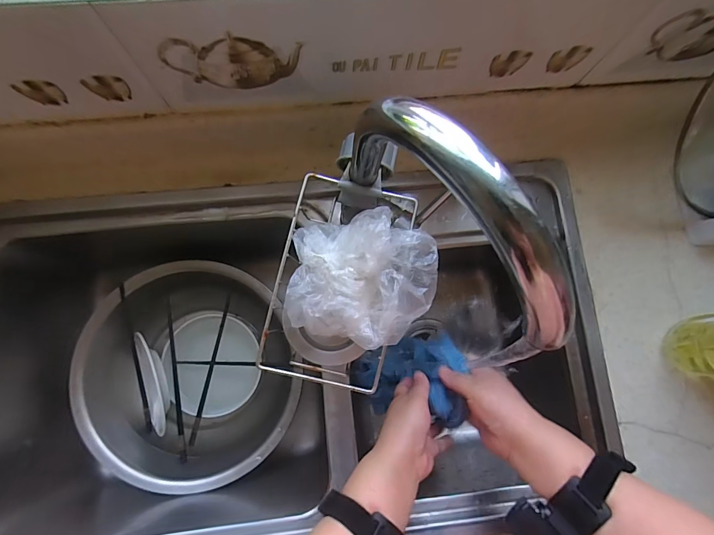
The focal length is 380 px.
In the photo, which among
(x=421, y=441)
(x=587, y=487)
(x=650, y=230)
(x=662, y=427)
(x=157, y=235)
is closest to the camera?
(x=587, y=487)

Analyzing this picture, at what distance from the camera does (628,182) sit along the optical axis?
1.689 feet

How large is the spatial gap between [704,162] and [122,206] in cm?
71.4

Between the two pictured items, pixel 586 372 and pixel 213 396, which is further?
pixel 213 396

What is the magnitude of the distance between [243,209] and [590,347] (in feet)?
1.503

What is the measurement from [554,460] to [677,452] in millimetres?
251

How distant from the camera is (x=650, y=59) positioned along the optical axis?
407 millimetres

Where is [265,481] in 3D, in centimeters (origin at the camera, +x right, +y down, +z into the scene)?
(-13.5, 31.6, 56.8)

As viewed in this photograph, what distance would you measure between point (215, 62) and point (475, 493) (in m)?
0.529

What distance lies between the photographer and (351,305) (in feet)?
0.948

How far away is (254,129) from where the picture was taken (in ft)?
1.431

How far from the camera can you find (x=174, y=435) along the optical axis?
1.786 feet

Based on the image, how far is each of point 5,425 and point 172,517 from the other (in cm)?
23.2

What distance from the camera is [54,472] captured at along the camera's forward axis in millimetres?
522

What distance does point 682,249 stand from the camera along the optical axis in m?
0.495

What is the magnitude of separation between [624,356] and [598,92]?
12.47 inches

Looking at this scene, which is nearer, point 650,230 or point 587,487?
point 587,487

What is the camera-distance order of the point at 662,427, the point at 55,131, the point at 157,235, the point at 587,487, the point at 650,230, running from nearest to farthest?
the point at 587,487
the point at 55,131
the point at 662,427
the point at 650,230
the point at 157,235

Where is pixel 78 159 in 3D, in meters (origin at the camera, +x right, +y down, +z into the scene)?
(-0.323, -0.125, 0.445)

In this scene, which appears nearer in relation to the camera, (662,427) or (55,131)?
(55,131)

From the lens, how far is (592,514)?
310 mm

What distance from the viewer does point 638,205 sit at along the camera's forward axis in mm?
515

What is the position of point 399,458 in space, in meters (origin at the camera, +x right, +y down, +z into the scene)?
(0.038, 0.174, 0.351)
